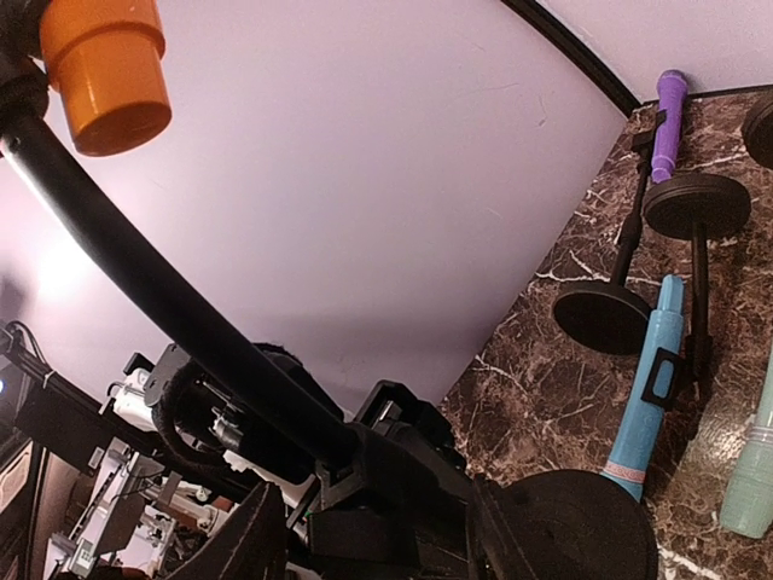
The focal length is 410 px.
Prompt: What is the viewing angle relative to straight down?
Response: 75 degrees

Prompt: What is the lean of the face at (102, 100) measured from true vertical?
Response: 4 degrees

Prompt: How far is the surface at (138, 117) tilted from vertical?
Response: 56 degrees

